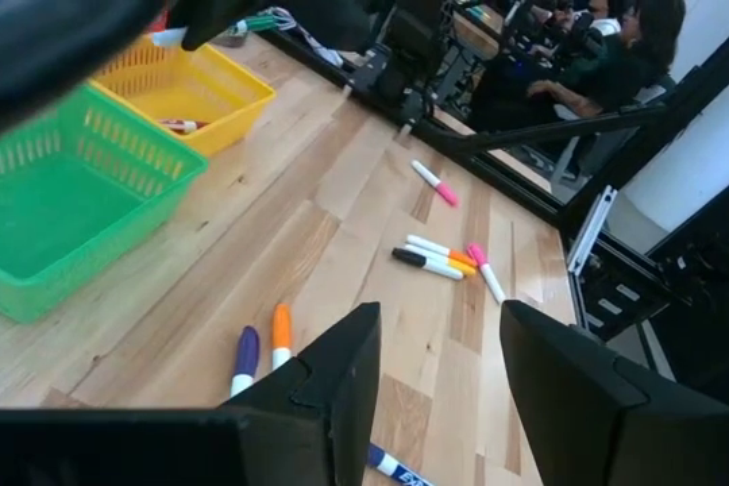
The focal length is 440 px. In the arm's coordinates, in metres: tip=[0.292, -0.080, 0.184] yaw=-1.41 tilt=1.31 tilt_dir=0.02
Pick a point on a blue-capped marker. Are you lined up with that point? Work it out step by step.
Blue-capped marker: pixel (380, 459)
Going straight down, the gripper lands: below the image
Offset right in the image ≈ 0.072 m
Offset up in the image ≈ 0.067 m
Image right, in the arm's axes = (cos(yaw), sin(yaw)) = (cos(-1.41), sin(-1.41)) = (0.160, -0.987)
Image up, in the arm's axes = (-sin(yaw), cos(yaw)) = (0.987, 0.160)
Move = offset right × image right + offset up × image up = 0.072 × (0.160, -0.987) + 0.067 × (0.987, 0.160) = (0.078, -0.060) m
New position = tip + move = (0.292, -0.080) + (0.078, -0.060) = (0.370, -0.140) m
Distance to move = √(0.078² + (-0.060)²) = 0.098 m
Lined up (within 0.02 m)? 0.098 ≥ 0.02, so no
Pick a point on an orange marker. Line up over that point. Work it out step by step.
Orange marker: pixel (281, 312)
Going straight down, the gripper lands: below the image
Offset right in the image ≈ -0.017 m
Offset up in the image ≈ 0.151 m
Image right, in the arm's axes = (cos(yaw), sin(yaw)) = (cos(-1.41), sin(-1.41)) = (0.160, -0.987)
Image up, in the arm's axes = (-sin(yaw), cos(yaw)) = (0.987, 0.160)
Move = offset right × image right + offset up × image up = -0.017 × (0.160, -0.987) + 0.151 × (0.987, 0.160) = (0.146, 0.041) m
New position = tip + move = (0.292, -0.080) + (0.146, 0.041) = (0.438, -0.039) m
Distance to move = √(0.146² + 0.041²) = 0.152 m
Lined up to begin with (within 0.02 m)? 0.152 ≥ 0.02, so no
